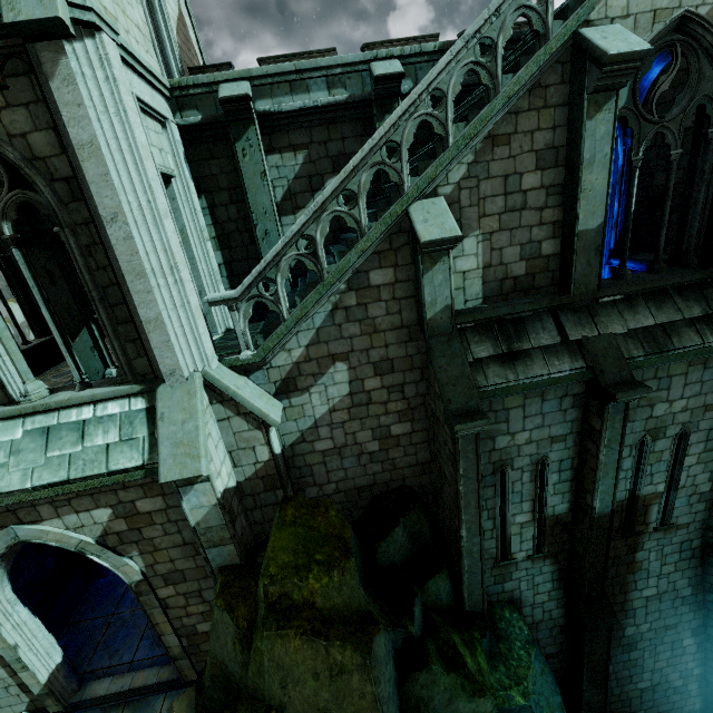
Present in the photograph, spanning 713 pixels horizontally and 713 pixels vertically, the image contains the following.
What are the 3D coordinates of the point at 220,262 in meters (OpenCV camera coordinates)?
(-3.49, -2.41, 9.12)

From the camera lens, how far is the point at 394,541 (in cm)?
809

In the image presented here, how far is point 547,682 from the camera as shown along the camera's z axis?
858 centimetres

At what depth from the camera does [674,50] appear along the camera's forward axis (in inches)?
254

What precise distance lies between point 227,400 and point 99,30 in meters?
5.86

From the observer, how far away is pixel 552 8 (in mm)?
5926

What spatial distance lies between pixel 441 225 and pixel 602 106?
3423 millimetres

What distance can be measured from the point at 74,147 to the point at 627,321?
10171mm

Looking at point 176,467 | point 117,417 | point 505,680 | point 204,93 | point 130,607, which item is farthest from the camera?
point 130,607

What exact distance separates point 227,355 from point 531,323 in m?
6.34

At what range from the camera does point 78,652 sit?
9.59 meters

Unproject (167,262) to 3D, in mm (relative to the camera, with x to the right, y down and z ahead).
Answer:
(-3186, -1589, 6016)

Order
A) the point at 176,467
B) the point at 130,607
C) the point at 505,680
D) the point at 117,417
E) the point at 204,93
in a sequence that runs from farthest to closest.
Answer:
the point at 130,607 → the point at 505,680 → the point at 204,93 → the point at 117,417 → the point at 176,467

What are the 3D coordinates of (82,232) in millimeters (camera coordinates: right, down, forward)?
(-4420, -2008, 5762)

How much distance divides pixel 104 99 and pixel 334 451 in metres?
7.54

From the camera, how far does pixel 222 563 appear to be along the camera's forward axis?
715cm

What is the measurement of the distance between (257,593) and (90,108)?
790 cm

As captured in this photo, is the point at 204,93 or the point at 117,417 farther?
the point at 204,93

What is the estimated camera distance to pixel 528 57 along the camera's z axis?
6234mm

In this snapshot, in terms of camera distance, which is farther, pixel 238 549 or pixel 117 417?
pixel 238 549

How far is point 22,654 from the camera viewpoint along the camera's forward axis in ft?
25.3

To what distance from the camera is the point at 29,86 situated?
5.04 meters

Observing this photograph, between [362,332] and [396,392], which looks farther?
[396,392]
